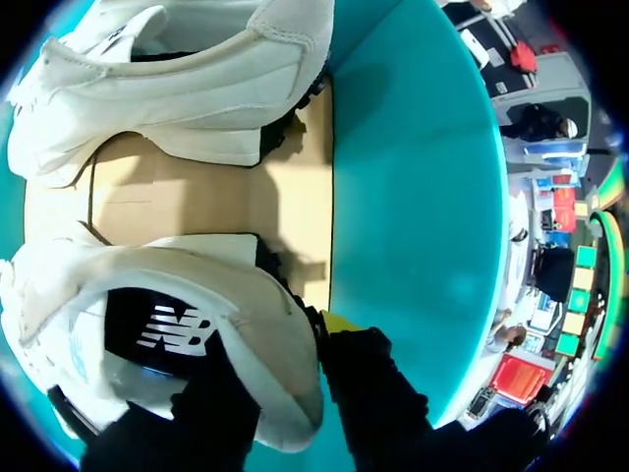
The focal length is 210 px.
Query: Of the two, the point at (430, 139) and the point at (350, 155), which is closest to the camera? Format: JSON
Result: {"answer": "point at (430, 139)"}
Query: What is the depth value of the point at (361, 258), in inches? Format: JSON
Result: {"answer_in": 5.2}
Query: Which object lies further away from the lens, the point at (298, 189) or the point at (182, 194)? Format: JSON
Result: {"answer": "point at (298, 189)"}
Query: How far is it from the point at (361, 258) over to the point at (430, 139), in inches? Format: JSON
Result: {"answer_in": 3.3}
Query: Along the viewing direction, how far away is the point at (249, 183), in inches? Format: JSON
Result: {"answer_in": 5.8}
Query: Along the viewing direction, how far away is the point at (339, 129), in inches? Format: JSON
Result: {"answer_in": 6.1}
